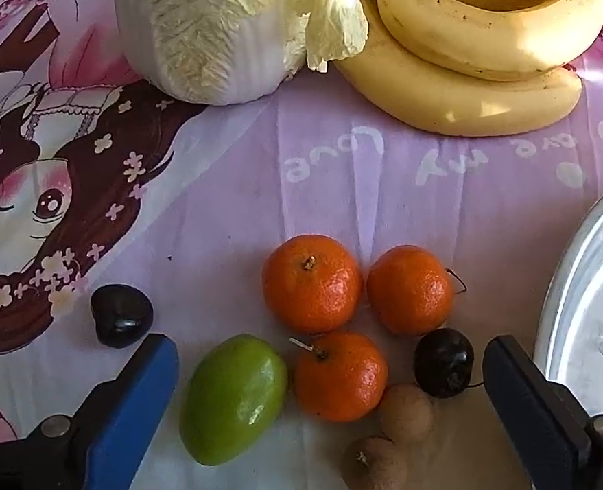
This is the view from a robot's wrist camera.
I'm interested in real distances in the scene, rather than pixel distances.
Going straight from the spot at (389,127) to the spot at (577,93) covers 130 millimetres.
Ranking the spot at (449,423) and the spot at (94,448) by depth, the farther comes out as the spot at (449,423).
Measured from the camera, the farther of the spot at (577,93) and the spot at (512,328) is the spot at (577,93).
The direct distance between the spot at (94,448) and the spot at (449,423) works out to 140 millimetres.
For the spot at (202,442) versus the spot at (389,127), closer to the camera is the spot at (202,442).
The spot at (260,390) is at a depth of 147 millimetres.
Taking depth into account, the spot at (512,328) and the spot at (202,442) are 140 millimetres apart.
